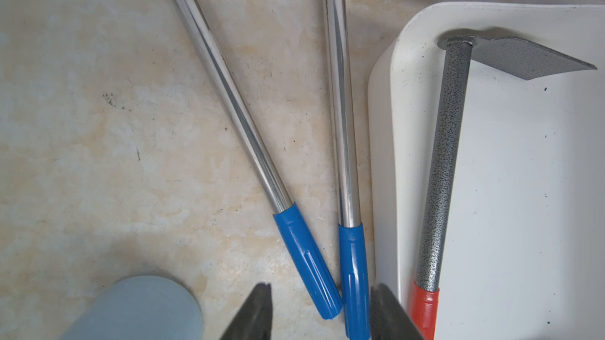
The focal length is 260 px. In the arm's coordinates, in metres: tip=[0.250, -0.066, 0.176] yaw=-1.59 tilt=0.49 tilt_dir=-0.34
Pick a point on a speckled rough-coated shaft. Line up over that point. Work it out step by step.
Speckled rough-coated shaft: at (459, 50)
Spot straight below the gripper: (284, 196)
Error right in the picture ≈ 0.147 m
Error up in the picture ≈ 0.121 m
Picture right, in the arm's axes = (cos(yaw), sin(yaw)) = (cos(-1.59), sin(-1.59)) = (-0.019, -1.000)
Picture up, in the arm's axes = (-sin(yaw), cos(yaw)) = (1.000, -0.019)
Move = error right × picture right + error up × picture up = 0.147 × (-0.019, -1.000) + 0.121 × (1.000, -0.019) = (0.118, -0.149) m
Goal = tip + move = (0.250, -0.066) + (0.118, -0.149) = (0.368, -0.215) m
Length of the move = √(0.118² + (-0.149)²) = 0.190 m
Lined up before the move (within 0.02 m)? 0.190 ≥ 0.02, so no
